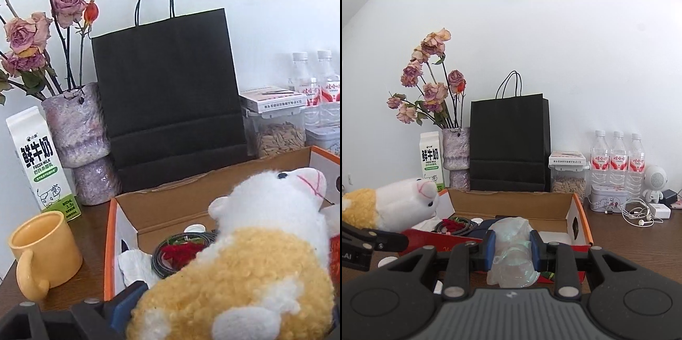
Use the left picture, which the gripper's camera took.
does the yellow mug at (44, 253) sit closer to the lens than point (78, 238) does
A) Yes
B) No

A

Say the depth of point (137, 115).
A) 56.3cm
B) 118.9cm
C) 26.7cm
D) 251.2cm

A

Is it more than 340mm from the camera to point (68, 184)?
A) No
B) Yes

B

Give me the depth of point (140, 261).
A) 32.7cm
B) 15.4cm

A

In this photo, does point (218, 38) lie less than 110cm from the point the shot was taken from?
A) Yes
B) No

A

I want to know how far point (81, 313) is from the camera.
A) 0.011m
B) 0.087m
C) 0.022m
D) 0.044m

B

